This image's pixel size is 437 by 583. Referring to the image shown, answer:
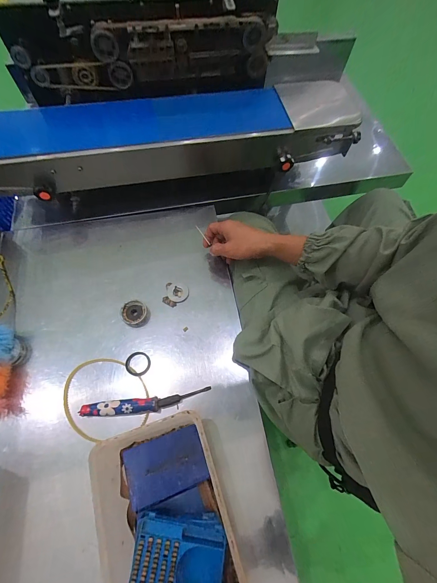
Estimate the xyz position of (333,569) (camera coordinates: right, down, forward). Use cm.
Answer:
(31.7, 76.2, 72.8)

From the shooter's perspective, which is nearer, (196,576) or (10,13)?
(196,576)

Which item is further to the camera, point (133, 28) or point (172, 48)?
point (172, 48)

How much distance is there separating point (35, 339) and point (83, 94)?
0.541 m

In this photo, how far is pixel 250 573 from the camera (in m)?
0.469

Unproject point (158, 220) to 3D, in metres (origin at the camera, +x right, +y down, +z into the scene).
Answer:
(-0.137, -0.162, 0.617)

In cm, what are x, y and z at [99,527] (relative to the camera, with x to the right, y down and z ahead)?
(-13.8, 27.5, 31.0)

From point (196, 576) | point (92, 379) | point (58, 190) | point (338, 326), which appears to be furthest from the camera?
point (58, 190)

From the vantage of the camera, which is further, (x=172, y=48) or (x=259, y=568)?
(x=172, y=48)

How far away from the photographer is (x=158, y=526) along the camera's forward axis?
12.89 inches

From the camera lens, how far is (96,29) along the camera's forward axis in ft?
1.665

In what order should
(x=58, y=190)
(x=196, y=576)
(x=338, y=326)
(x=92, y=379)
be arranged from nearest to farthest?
(x=196, y=576) < (x=338, y=326) < (x=92, y=379) < (x=58, y=190)

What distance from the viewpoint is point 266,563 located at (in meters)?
0.488

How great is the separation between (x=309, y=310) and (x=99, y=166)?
0.467 metres

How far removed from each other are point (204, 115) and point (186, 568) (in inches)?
30.75

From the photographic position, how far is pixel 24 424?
43.4 centimetres

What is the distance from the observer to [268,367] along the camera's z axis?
432 mm

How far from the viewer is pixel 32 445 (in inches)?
16.74

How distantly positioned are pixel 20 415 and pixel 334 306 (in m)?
0.543

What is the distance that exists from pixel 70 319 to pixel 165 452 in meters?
0.296

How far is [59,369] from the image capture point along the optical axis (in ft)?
1.553

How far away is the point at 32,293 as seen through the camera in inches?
20.33

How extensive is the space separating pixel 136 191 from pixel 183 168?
0.404ft
